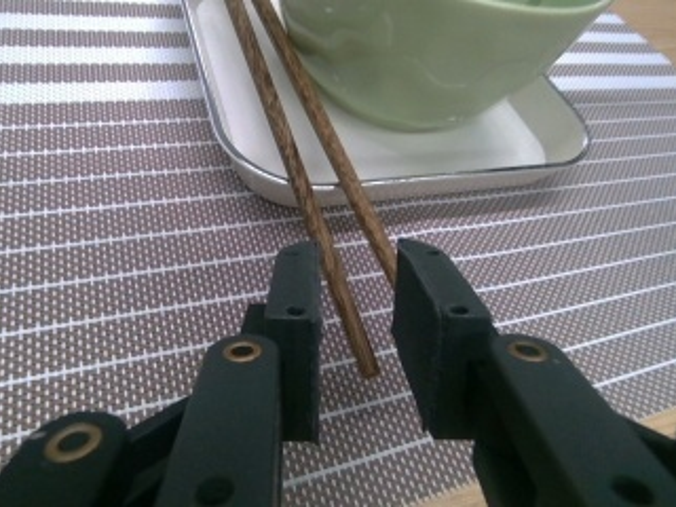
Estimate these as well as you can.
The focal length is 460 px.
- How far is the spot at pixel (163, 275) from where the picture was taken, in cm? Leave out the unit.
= 12.8
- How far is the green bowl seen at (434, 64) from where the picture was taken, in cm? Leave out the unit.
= 14.3
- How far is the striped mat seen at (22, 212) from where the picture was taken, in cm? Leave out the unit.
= 12.7
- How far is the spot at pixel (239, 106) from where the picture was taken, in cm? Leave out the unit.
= 17.3
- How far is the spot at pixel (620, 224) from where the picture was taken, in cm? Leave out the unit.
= 19.4
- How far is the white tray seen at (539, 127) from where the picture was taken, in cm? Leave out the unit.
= 20.7
